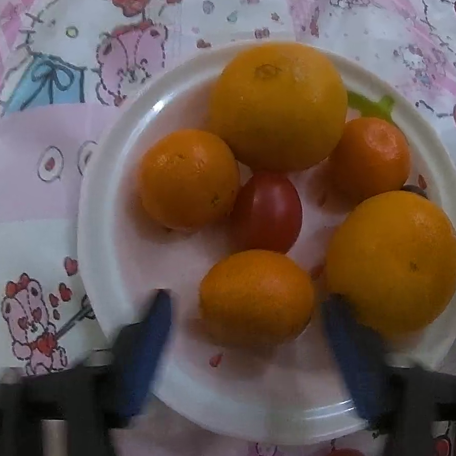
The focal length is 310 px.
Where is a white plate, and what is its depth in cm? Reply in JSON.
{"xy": [114, 218], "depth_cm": 12.3}
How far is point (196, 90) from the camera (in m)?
0.14
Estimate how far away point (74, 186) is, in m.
0.13
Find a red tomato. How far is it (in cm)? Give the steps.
Location: (269, 213)
Edges: (232, 208), (303, 215)
Size in pixels = √((303 − 232)² + (215 − 208)²) = 71 px
Actual size ≈ 3.0 cm
Distance from the camera = focal length × actual size / size in pixels = 310 × 3.0 / 71 = 13.1 cm
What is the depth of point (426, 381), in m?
0.06
